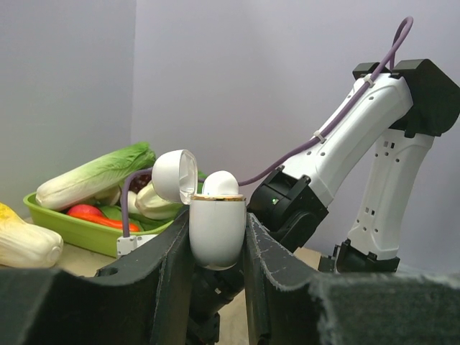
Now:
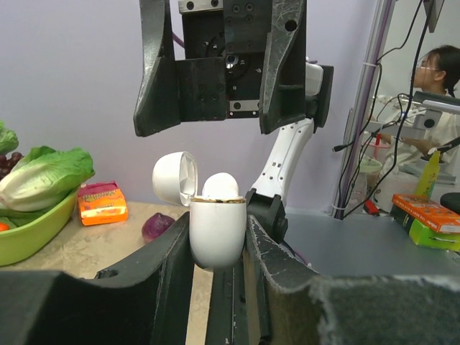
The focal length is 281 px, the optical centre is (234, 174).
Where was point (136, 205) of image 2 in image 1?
hidden
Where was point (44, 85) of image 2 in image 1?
[181, 116]
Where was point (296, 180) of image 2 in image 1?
[415, 233]
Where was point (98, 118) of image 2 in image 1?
[218, 147]
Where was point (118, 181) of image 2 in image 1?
hidden
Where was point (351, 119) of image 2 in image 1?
out of view
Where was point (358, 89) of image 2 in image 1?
out of view
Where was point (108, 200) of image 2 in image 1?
hidden
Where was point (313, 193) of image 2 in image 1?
[437, 252]
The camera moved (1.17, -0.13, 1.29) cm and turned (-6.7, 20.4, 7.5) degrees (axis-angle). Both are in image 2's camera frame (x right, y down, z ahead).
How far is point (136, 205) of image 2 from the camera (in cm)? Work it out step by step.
Match in image 1: hidden, so can't triangulate
Depth by eye ≈ 76.1 cm
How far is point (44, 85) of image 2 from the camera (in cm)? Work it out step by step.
Match in image 1: (181, 116)
Lens distortion: small
Corrected for the turn = (181, 116) rotated by (6.7, -20.4, -7.5) degrees = (49, 85)
Disparity in x = 49 − 44 = 5 px, too small to triangulate
Depth by eye ≈ 72.9 cm
